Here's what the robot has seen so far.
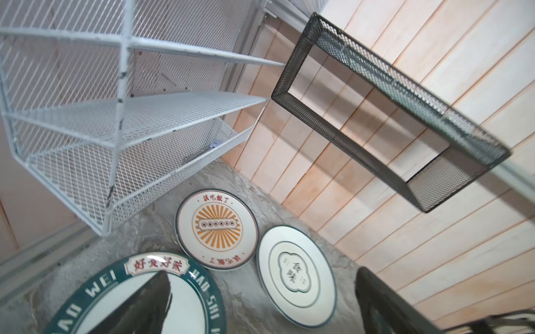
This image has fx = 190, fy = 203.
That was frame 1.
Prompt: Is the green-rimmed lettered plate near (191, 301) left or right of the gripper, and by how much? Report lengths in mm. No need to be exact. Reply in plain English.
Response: Roughly 105 millimetres left.

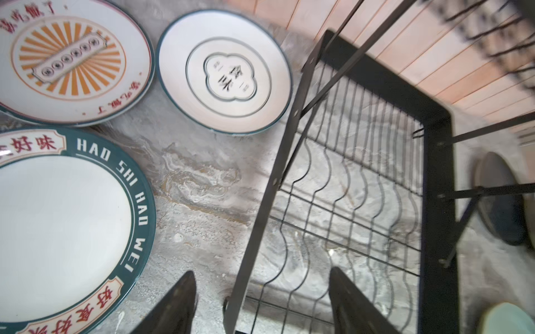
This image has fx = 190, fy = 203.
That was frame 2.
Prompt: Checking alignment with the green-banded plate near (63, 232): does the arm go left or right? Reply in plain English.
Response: Left for the green-banded plate near (63, 232).

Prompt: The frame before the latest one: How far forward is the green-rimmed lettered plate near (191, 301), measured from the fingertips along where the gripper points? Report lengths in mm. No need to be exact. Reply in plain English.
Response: It's 113 millimetres.

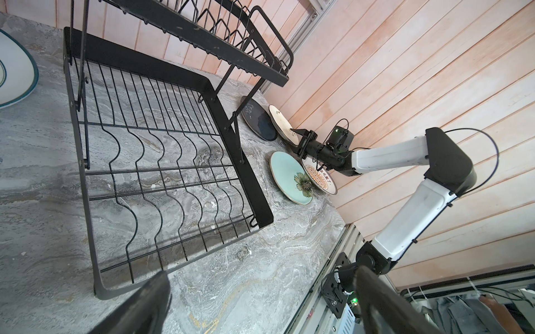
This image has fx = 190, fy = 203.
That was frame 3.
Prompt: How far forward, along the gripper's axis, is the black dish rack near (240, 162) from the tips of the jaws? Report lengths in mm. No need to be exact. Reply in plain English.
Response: About 355 millimetres.

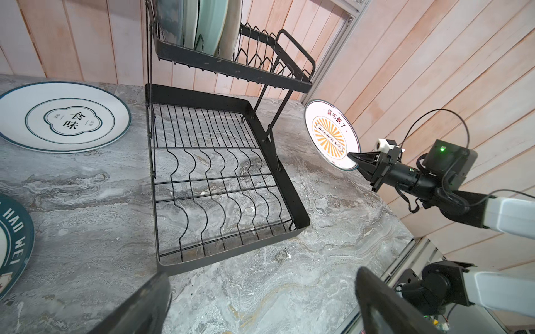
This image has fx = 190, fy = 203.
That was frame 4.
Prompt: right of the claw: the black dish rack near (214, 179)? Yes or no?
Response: No.

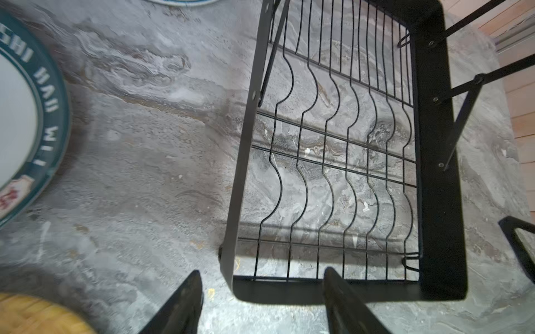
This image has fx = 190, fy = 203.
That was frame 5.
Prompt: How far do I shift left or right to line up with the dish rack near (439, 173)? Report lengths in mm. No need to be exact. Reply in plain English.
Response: Close to 251 millimetres right.

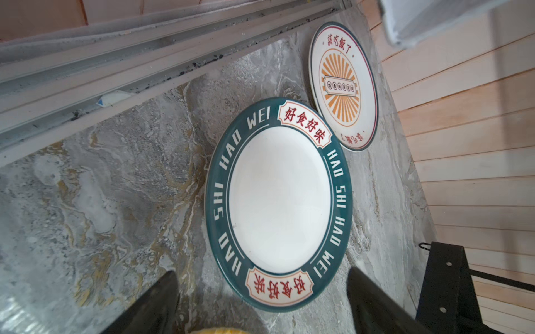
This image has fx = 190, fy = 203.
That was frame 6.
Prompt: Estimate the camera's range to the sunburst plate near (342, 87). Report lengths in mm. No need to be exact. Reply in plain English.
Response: 293 millimetres from the camera.

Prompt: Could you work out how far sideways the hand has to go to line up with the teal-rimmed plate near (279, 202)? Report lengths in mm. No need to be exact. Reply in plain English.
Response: 22 millimetres right, more or less.

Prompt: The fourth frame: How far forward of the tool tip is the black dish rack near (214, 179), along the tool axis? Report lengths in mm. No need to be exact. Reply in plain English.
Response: Looks like 329 millimetres.

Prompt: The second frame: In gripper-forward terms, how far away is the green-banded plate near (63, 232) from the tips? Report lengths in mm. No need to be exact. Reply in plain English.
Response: Roughly 88 millimetres.

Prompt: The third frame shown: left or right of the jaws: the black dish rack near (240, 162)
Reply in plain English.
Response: Pretty sure it's left.

